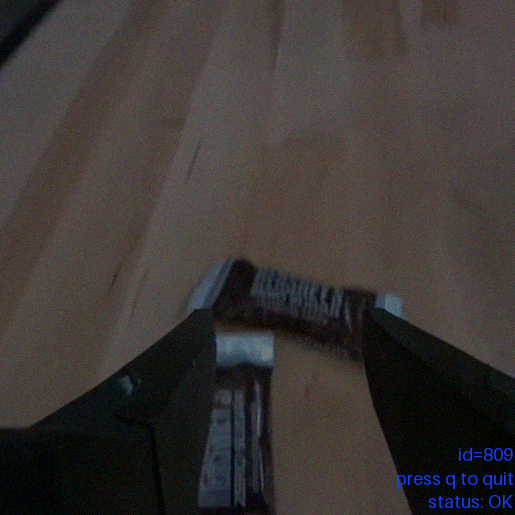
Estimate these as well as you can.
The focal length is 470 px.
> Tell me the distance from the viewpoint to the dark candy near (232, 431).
The camera sees the dark candy near (232, 431) at a depth of 147 millimetres.
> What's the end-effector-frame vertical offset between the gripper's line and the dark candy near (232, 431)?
According to the wrist camera, the dark candy near (232, 431) sits relative to the claw's center line at 48 millimetres down.
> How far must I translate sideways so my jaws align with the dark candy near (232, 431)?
Relative to the jaws, the side-to-side position of the dark candy near (232, 431) is 18 millimetres to the left.
